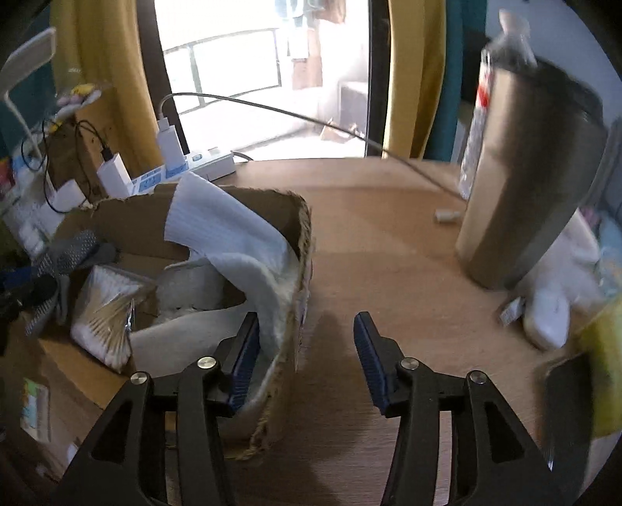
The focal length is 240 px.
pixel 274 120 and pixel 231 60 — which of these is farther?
pixel 274 120

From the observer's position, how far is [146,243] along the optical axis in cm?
17.8

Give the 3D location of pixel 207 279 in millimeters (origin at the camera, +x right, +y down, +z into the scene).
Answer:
(-59, 15, 133)

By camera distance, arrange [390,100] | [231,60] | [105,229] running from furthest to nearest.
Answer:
[231,60] > [390,100] > [105,229]

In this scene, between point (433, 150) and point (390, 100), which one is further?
point (433, 150)

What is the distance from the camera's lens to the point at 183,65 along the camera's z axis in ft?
4.271

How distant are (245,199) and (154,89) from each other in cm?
59.7

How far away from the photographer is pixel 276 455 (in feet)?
0.318

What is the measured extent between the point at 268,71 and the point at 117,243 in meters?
2.013

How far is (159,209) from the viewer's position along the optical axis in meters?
0.150

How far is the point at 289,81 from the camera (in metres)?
1.627

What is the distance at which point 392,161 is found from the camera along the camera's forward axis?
285 mm

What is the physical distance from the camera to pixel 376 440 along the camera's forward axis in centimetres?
9.9

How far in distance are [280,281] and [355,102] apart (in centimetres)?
211.7

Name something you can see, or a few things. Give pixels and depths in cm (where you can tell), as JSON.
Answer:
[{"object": "metal tumbler", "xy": [525, 187]}, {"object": "white sock", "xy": [229, 237], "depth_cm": 13.3}]

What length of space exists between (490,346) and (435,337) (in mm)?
46

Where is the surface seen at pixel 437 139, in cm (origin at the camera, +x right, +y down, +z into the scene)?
(47.8, -42.2, 71.5)

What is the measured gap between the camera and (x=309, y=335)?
14.6 centimetres
